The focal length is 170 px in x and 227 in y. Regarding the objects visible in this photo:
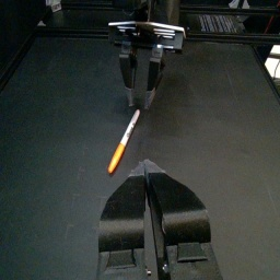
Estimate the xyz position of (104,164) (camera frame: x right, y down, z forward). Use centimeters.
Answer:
(-7.2, 3.4, 34.9)

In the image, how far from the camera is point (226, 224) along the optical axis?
293 mm

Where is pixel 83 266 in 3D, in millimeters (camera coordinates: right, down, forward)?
(-87, 144, 262)

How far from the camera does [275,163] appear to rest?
35.1 cm

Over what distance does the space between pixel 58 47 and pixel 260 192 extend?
627mm

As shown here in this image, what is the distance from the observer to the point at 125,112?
418mm

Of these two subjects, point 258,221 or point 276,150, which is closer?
point 258,221

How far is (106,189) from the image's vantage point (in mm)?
323

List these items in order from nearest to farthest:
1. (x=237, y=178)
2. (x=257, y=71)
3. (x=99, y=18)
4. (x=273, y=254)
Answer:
1. (x=273, y=254)
2. (x=237, y=178)
3. (x=257, y=71)
4. (x=99, y=18)

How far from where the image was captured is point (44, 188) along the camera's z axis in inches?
12.72

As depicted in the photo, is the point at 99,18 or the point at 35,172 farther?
the point at 99,18

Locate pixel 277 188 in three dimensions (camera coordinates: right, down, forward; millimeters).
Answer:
(263, 67, 324)

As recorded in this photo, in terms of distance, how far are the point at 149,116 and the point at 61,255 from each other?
273 mm

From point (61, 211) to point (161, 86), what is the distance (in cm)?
32.6

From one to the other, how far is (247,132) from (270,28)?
0.595 meters

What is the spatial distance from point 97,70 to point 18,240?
36.1cm

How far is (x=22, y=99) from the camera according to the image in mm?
440

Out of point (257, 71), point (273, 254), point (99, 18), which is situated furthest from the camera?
point (99, 18)

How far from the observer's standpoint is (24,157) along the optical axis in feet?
1.163

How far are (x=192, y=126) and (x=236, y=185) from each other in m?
0.132

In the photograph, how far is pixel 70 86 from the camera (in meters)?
0.463

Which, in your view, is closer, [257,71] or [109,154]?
[109,154]

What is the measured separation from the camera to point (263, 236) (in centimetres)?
28.3
